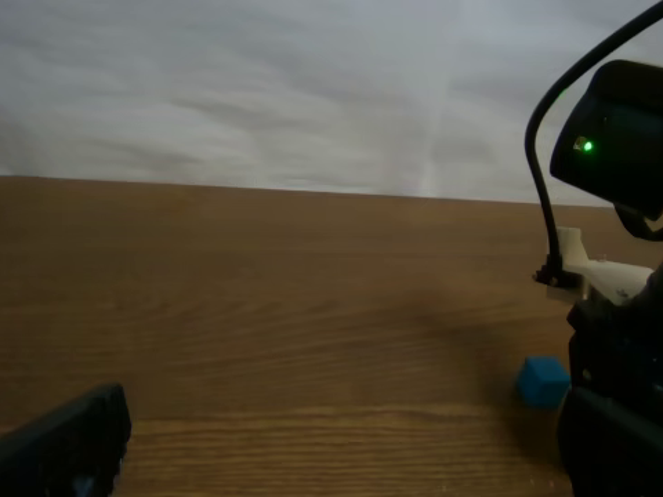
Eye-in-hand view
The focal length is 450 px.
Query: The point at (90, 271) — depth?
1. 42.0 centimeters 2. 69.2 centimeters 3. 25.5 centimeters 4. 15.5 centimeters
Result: 1
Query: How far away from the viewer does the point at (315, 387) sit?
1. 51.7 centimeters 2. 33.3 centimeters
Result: 2
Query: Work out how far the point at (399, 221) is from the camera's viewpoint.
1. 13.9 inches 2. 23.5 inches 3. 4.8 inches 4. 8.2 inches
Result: 2
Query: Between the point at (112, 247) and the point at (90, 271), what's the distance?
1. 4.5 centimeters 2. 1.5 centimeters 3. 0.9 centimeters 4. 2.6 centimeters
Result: 1
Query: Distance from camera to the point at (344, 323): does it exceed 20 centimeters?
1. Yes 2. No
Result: 1
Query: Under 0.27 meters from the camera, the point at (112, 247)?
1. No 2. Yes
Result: 1
